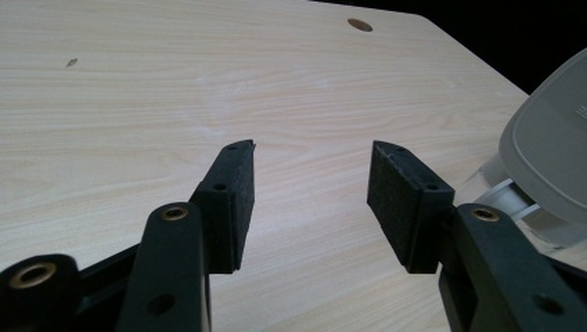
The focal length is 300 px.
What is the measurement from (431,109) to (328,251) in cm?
28.3

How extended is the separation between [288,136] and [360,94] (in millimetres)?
142

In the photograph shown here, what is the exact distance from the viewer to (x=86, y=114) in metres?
0.246

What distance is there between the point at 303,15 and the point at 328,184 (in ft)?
1.182

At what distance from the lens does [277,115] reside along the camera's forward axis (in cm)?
31.1

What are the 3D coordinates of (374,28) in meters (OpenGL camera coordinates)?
(0.151, 0.258, -0.558)

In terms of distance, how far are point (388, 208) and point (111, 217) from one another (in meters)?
0.179

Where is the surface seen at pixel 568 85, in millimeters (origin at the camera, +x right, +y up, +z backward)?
(137, 41, -149)

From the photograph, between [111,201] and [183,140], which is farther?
[183,140]

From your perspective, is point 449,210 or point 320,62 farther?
point 320,62

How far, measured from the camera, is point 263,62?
0.371 meters

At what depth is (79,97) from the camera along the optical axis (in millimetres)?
255

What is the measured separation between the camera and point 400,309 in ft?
0.682

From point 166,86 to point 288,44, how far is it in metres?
0.195

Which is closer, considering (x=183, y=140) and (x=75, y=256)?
(x=75, y=256)

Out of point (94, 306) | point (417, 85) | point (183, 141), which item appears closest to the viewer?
point (94, 306)

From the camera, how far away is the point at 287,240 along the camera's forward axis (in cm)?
22.0

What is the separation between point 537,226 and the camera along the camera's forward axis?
185 mm

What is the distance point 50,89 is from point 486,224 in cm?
32.0

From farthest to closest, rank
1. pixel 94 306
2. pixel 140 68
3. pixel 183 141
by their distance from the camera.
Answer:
pixel 140 68 > pixel 183 141 > pixel 94 306

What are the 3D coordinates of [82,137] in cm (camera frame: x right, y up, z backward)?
(-16.3, 2.2, -22.9)

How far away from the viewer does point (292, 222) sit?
0.231 m

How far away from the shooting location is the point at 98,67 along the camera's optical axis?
0.287 m
